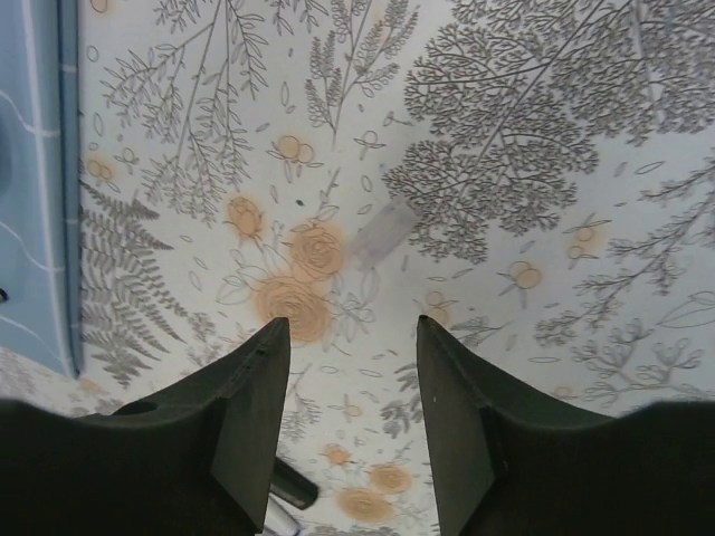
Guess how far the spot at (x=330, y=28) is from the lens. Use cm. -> 16.4 centimeters
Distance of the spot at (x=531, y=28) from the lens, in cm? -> 14.9 centimeters
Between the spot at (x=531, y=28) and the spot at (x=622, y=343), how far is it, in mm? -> 142 millimeters
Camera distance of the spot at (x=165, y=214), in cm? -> 22.6 centimeters
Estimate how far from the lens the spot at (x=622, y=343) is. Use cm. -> 20.0 centimeters
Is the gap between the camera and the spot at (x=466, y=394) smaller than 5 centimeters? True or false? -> False
